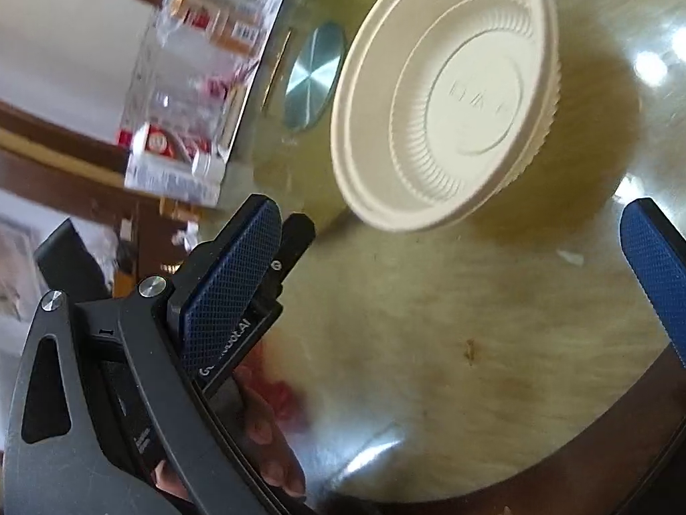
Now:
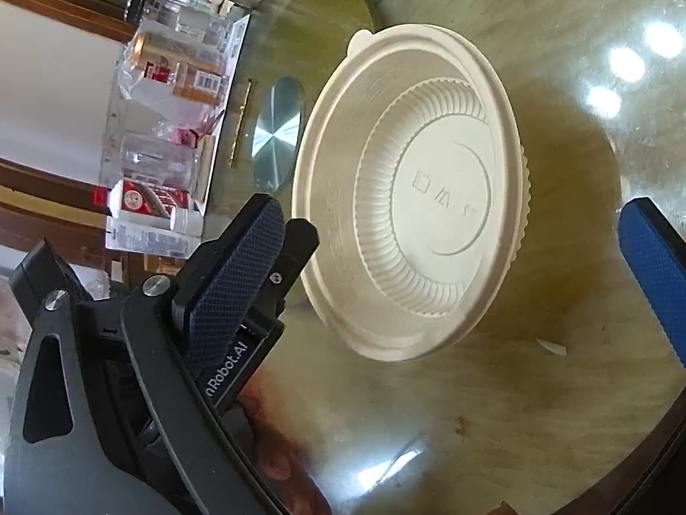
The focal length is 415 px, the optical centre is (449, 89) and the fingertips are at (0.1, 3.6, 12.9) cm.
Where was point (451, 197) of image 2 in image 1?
[485, 100]
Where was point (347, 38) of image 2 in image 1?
out of view
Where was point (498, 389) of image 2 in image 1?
[512, 307]
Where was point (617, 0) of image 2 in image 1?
out of view
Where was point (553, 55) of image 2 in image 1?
out of view
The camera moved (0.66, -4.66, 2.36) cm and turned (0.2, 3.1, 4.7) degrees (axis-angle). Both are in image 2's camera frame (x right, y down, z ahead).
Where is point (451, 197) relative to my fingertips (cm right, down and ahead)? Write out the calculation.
Same point in image 1: (485, 100)
Lens distortion: small
Without the rotation = (485, 100) rotated by (-0.2, -3.1, -4.7) degrees = (463, 99)
Disparity in y = 99 − 197 = -98 px
Pixels from centre = 99 − 89 = 10 px
Depth = (focal length × move down − pixels from centre × move ahead) ÷ disparity = (415 × (-4.66) − 10 × 2.36) ÷ (-98) = (-1933.9 − 23.6) ÷ (-98) = -1957.5 ÷ (-98) = 20.0 cm
Right of the camera = (x − centre x) × depth ÷ focal length = (451 − 449) × 20.0 ÷ 415 = 0.1 cm
Down from the camera = (y − centre y) × depth ÷ focal length = (197 − 89) × 20.0 ÷ 415 = 5.2 cm
From the fingertips = (right, down, depth) − fingertips = (0.1, 5.2, 20.0) − (0.1, 3.6, 12.9) = (0.0, 1.6, 7.1) cm
Between the fingers? no
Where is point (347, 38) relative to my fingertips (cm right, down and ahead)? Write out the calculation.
Same point in image 1: out of view, so can't triangulate
Estimated depth ≈ 34.2 cm
Right of the camera ≈ -8.7 cm
Down from the camera ≈ -4.4 cm
From the fingertips = (right, down, depth) − fingertips = (-8.7, -4.4, 34.2) − (0.1, 3.6, 12.9) = (-8.8, -8.0, 21.3) cm
Between the fingers? no
